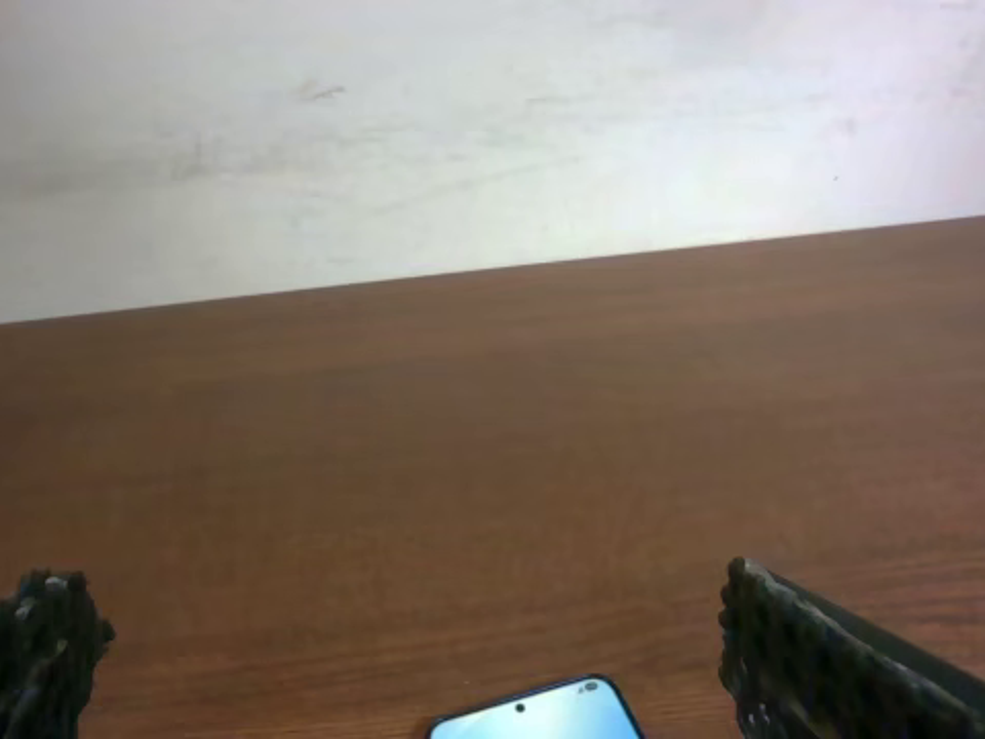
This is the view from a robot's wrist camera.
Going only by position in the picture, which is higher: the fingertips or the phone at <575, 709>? In the picture, the fingertips appear higher than the phone at <575, 709>.
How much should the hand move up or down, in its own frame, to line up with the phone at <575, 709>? Shift 5.8 inches down.
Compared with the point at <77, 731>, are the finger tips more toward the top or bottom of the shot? The finger tips are nearer the top of the shot than the point at <77, 731>.
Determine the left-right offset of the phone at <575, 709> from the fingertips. That's 2.3 inches to the right.
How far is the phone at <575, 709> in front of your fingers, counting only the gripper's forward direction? Still 3.7 inches.
